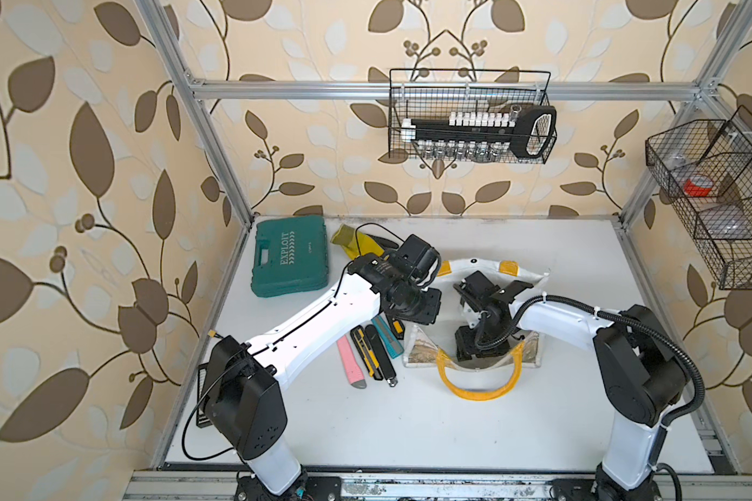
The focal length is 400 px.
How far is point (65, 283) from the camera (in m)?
0.630
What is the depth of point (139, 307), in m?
0.794
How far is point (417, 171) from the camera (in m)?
1.134
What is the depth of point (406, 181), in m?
1.155
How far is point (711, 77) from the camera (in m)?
0.891
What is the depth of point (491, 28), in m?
0.845
